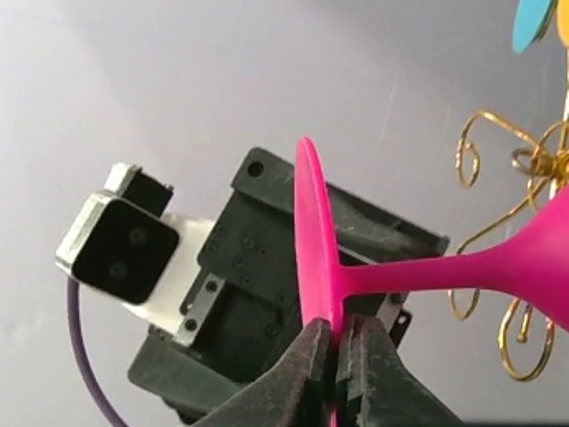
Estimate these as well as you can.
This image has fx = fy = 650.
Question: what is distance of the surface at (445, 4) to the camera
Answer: 0.855 m

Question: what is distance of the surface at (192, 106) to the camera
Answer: 0.815 m

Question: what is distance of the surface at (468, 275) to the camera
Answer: 0.165 m

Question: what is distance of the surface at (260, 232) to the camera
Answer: 0.301 m

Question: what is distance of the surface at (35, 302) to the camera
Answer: 0.780 m

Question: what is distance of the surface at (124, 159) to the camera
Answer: 0.804 m

